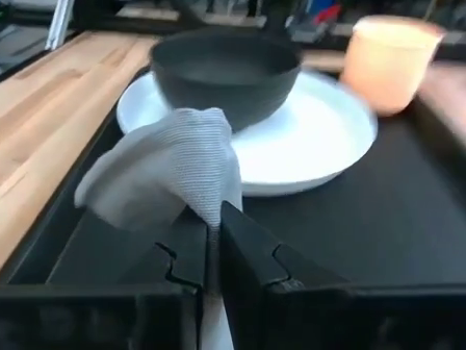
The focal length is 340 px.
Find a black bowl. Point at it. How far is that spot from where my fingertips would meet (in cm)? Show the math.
Where the fingertips would meet: at (216, 220), depth ≈ 10.9 cm
Black bowl: at (229, 70), depth ≈ 39.7 cm
Forward = object depth - fingertip depth = 39.7 - 10.9 = 28.8 cm
Right of the fingertips ≈ 4.3 cm
Down from the fingertips ≈ -12.6 cm
Straight-line distance = √(forward² + right² + down²) = √(28.8² + 4.3² + (-12.6)²) = 31.7 cm
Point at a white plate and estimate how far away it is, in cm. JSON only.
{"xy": [303, 146], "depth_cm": 33.7}
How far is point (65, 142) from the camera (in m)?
0.356
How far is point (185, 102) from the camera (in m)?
0.303
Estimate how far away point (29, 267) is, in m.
0.214
